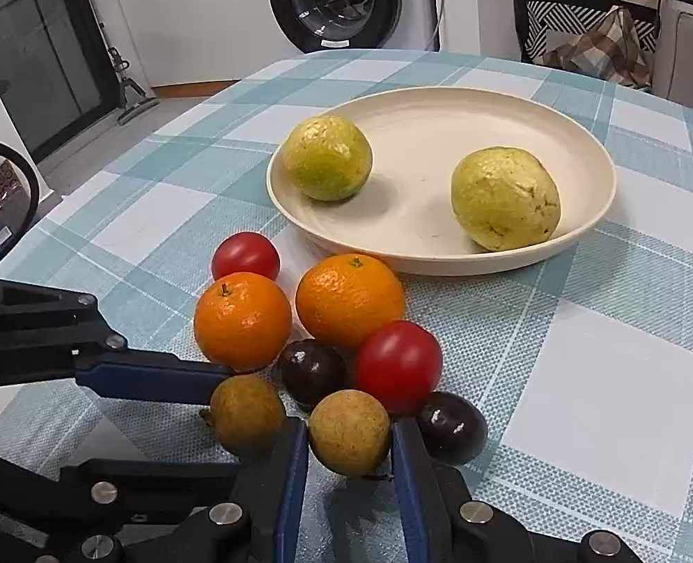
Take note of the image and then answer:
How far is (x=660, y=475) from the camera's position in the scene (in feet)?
0.37

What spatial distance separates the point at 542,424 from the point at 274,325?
10.6cm

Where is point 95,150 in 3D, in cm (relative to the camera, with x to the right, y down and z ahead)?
(-133.6, -73.4, 192.3)

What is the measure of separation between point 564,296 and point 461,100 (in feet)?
0.65

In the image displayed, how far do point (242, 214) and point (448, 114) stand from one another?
17.6 cm

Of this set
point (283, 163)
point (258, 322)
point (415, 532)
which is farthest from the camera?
point (283, 163)

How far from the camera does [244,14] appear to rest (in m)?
1.51

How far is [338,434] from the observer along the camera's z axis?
0.361 feet

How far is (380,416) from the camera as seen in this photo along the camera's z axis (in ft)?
0.38

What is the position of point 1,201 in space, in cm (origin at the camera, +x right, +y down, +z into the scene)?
(-131.0, -35.0, 120.8)

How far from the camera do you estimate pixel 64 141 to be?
1998mm

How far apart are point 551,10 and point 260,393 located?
1771 mm

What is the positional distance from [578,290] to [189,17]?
215.8 centimetres

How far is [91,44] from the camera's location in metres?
1.88

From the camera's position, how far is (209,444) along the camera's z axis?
0.497 ft

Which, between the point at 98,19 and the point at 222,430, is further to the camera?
the point at 98,19

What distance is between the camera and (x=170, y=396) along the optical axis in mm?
132

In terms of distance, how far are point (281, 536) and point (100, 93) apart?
2.76m

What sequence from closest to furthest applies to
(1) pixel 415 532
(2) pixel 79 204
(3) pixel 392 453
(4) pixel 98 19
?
1. (1) pixel 415 532
2. (3) pixel 392 453
3. (2) pixel 79 204
4. (4) pixel 98 19

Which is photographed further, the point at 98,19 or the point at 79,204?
the point at 98,19

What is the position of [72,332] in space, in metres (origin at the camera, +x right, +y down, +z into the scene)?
(-0.095, 0.015, 0.124)

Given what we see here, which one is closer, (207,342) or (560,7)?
(207,342)

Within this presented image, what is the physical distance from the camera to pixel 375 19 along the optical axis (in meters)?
1.16
